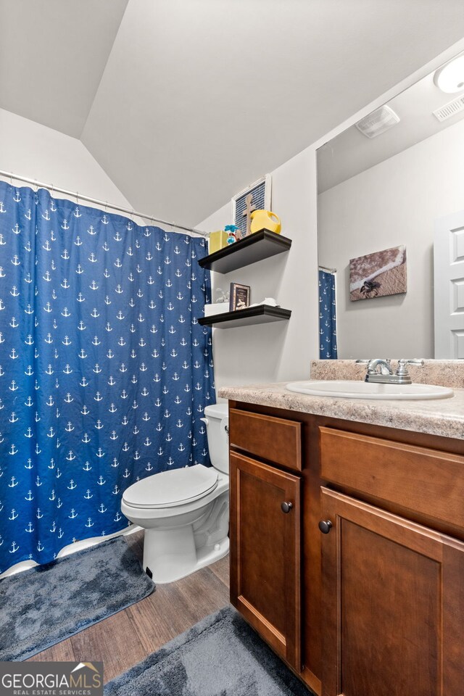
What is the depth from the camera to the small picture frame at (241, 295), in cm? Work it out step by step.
Edges: (233, 282), (233, 311)
Physical size across the view: about 16.2 cm
Size in pixels = 311 - 282 = 29 px
Focal length: about 310 px
Depth = focal length * physical size / size in pixels = 310 * 16.2 / 29 = 173.2 cm
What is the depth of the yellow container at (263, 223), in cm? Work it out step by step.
Edges: (250, 223), (281, 223)
Physical size across the view: about 16.3 cm
Size in pixels = 281 - 250 = 31 px
Depth = focal length * physical size / size in pixels = 310 * 16.3 / 31 = 163.0 cm
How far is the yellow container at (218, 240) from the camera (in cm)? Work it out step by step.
Edges: (223, 231), (209, 254)
Physical size across the view: about 17.2 cm
Size in pixels = sqrt((223 - 209)^2 + (254 - 231)^2) = 27 px
Depth = focal length * physical size / size in pixels = 310 * 17.2 / 27 = 197.5 cm
